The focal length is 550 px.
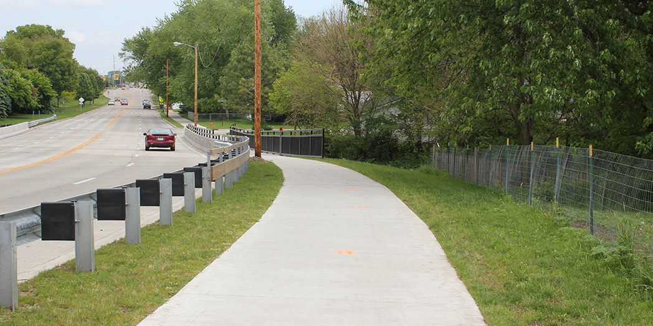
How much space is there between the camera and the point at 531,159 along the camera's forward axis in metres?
11.9

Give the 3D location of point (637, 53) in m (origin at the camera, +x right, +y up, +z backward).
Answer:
(8.68, 3.07, -15.34)

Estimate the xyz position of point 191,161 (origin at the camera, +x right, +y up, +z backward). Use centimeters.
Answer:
(-648, 7, -2639)

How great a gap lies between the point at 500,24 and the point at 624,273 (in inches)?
410

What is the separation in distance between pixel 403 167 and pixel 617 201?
27174 mm

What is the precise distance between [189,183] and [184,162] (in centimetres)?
1616

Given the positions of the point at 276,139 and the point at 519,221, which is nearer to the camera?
the point at 519,221

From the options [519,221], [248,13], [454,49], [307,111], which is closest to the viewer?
[519,221]

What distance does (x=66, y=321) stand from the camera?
15.0 feet

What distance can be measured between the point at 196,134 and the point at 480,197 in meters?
34.5

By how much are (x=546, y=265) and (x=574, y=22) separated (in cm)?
871

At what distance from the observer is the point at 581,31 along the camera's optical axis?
1262 centimetres

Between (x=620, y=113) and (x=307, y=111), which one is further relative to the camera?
(x=307, y=111)

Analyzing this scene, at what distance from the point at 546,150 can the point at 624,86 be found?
4438 millimetres

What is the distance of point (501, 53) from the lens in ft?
49.1

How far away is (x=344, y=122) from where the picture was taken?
1467 inches

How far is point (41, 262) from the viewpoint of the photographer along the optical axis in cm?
722

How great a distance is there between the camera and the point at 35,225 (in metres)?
5.80

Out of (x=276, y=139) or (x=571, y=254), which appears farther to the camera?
(x=276, y=139)

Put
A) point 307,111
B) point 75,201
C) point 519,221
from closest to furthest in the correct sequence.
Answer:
point 75,201, point 519,221, point 307,111

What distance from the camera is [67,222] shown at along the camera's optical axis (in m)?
5.96

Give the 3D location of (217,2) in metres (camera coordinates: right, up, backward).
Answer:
(-15.49, 22.81, -77.75)

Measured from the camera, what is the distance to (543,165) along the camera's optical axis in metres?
11.4
